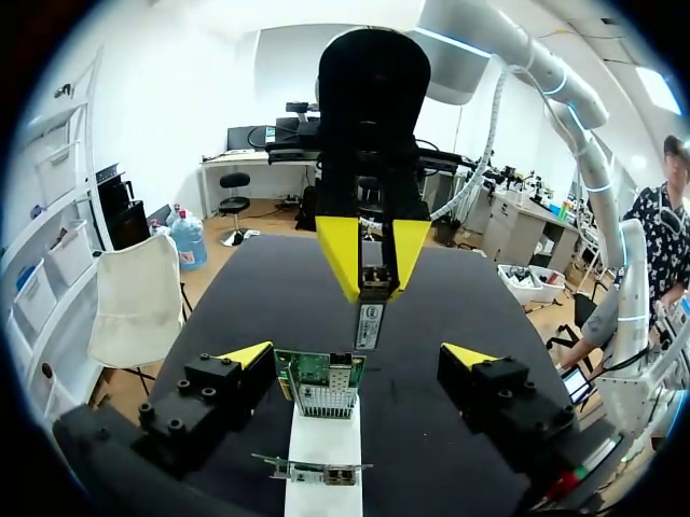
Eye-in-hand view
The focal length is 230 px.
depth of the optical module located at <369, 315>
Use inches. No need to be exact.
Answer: 5
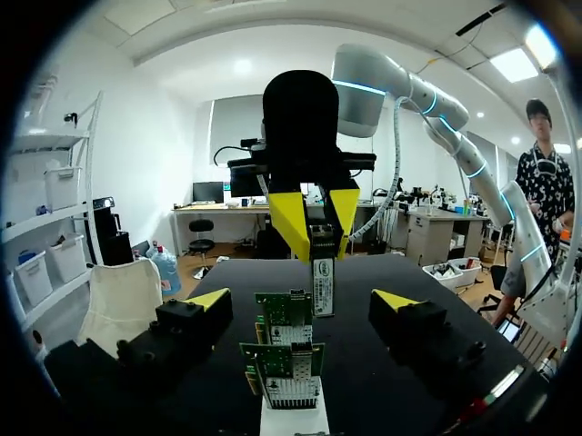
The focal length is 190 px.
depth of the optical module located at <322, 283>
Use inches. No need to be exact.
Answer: 5
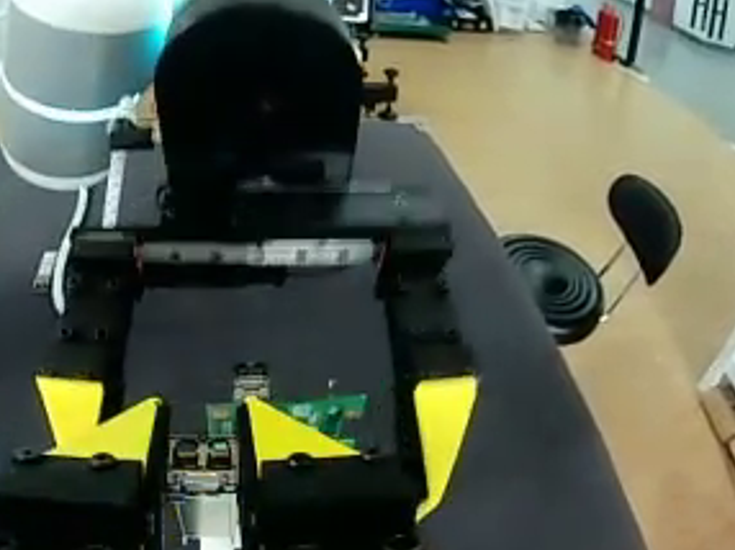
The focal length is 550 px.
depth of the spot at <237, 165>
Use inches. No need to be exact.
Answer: 7
